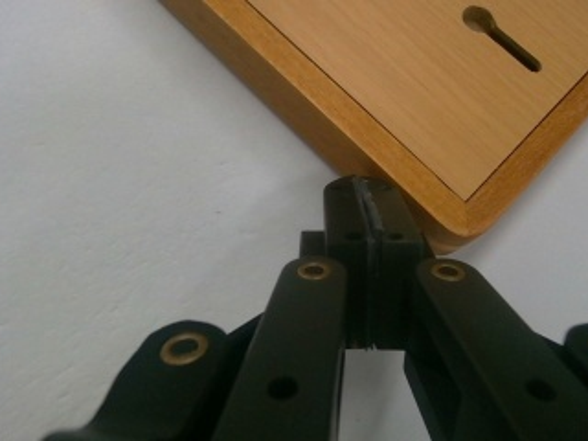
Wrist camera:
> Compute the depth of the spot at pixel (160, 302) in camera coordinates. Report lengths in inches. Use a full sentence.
The range from the camera to the spot at pixel (160, 302) is 4.1 in.
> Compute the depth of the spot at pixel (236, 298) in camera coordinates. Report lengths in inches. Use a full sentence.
The range from the camera to the spot at pixel (236, 298) is 4.1 in.
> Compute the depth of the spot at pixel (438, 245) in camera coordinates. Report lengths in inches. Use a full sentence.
The range from the camera to the spot at pixel (438, 245) is 3.8 in.
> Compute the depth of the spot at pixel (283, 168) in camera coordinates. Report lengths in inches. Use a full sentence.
The range from the camera to the spot at pixel (283, 168) is 4.6 in.
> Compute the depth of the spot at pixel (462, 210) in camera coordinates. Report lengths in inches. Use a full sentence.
The range from the camera to the spot at pixel (462, 210) is 4.0 in.
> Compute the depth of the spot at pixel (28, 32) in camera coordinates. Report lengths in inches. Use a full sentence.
The range from the camera to the spot at pixel (28, 32) is 5.0 in.
